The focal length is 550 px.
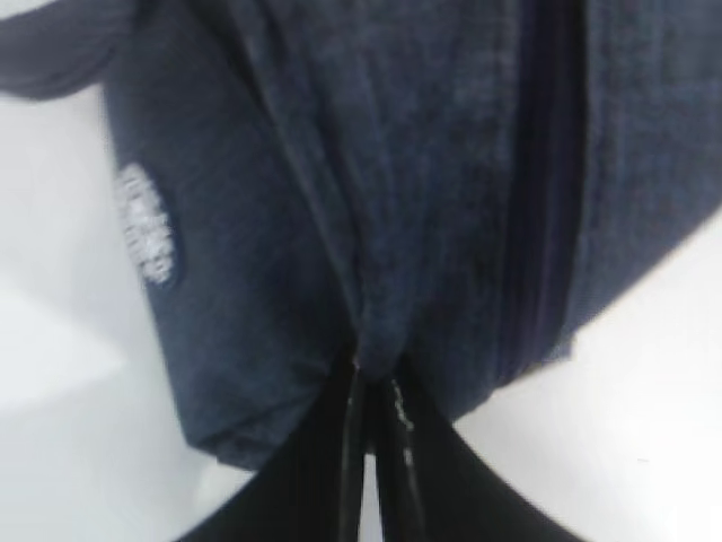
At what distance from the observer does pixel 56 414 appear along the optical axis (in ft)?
0.652

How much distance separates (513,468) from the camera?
7.91 inches

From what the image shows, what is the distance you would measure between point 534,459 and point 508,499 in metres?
0.149

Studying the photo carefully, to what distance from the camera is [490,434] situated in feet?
0.673

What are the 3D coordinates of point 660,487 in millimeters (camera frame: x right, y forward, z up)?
(105, 196, -82)

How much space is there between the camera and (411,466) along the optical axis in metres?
0.077

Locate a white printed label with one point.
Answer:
(144,224)

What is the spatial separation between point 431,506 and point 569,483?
0.514 ft

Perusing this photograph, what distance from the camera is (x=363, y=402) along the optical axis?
102 millimetres

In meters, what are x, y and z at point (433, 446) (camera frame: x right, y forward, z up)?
(0.011, 0.082, -0.029)

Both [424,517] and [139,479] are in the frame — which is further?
[139,479]

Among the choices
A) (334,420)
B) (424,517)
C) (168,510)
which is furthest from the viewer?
(168,510)

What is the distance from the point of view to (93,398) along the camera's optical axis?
20.1 centimetres

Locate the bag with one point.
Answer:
(340,169)

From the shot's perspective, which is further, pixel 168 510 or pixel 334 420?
pixel 168 510

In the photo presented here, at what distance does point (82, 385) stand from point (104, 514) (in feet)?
0.148

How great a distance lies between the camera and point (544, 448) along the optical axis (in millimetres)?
204

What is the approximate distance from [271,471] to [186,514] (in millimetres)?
134

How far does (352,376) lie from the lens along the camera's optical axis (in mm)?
106
